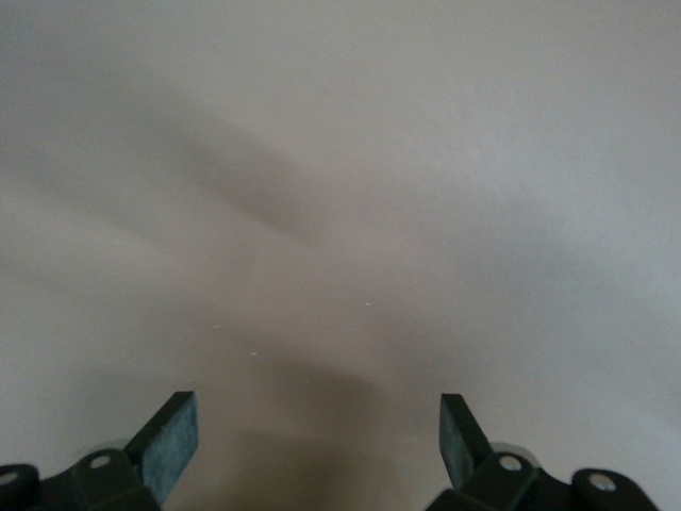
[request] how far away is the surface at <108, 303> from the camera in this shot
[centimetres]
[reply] 29.4
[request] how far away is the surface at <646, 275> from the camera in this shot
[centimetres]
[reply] 30.3
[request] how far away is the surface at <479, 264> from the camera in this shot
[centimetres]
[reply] 29.3
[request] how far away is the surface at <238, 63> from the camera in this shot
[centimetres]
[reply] 23.5
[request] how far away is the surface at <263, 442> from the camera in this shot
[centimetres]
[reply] 35.4
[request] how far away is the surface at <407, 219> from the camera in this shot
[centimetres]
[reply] 27.8
